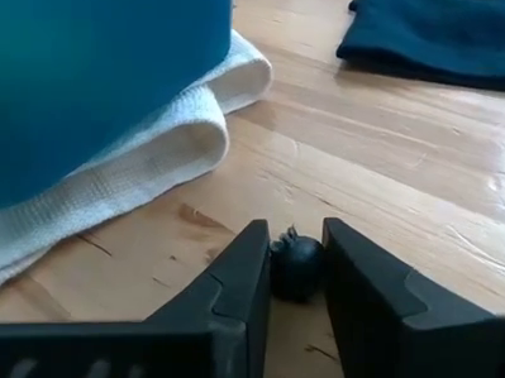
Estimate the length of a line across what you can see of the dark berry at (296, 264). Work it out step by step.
Actual size ≈ 1.7 cm
Edges: (295, 302), (298, 234)
Size in the image = √((298 − 295)² + (302 − 234)²) = 68 px
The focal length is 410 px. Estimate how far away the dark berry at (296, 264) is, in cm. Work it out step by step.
Distance = focal length × actual size / size in the image = 410 × 1.7 / 68 = 10.2 cm
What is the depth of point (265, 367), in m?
0.092
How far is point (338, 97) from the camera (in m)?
0.169
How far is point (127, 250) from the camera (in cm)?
11.9
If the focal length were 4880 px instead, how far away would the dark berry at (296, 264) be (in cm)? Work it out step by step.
Distance = focal length × actual size / size in the image = 4880 × 1.7 / 68 = 122.0 cm
